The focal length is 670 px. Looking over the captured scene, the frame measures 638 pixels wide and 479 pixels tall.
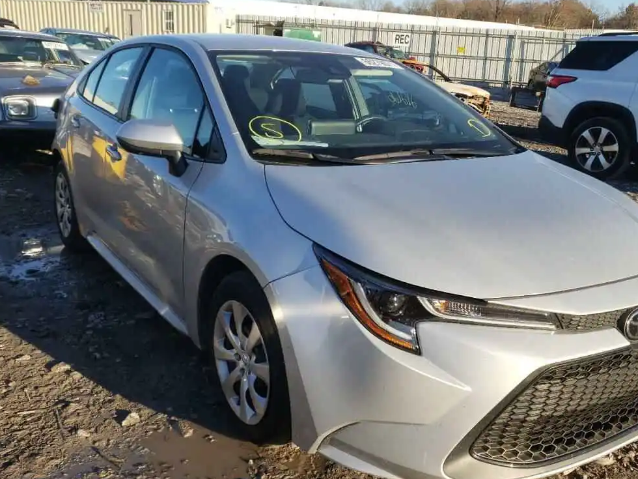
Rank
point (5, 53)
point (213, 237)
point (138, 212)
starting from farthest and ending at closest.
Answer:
1. point (5, 53)
2. point (138, 212)
3. point (213, 237)

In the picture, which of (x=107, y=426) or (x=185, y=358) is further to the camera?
(x=185, y=358)

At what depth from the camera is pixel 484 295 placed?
2.08m

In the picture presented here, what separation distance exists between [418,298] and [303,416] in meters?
0.61

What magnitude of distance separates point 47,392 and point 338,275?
1.78 m

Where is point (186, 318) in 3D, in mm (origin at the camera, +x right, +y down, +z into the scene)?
(-611, 364, 3087)

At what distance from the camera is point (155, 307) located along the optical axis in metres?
3.41

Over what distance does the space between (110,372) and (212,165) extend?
125cm

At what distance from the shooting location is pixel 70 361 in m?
3.48

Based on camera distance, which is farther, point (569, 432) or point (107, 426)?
point (107, 426)

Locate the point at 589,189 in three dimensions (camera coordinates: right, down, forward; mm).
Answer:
(1215, -225, 2970)

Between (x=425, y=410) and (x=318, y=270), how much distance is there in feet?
1.89

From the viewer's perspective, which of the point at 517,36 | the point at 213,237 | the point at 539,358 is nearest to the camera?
the point at 539,358

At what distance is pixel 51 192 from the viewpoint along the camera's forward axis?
269 inches

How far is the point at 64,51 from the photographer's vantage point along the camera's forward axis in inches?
380

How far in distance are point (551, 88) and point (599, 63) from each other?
667mm

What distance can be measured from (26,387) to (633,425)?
8.81 feet

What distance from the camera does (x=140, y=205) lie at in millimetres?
3451

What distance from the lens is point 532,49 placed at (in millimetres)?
27215

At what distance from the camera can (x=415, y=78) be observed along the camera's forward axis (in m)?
4.01

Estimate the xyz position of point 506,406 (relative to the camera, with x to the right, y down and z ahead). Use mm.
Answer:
(583, 519, 2051)

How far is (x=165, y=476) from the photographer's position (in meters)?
2.61

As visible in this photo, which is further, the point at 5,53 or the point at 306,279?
the point at 5,53
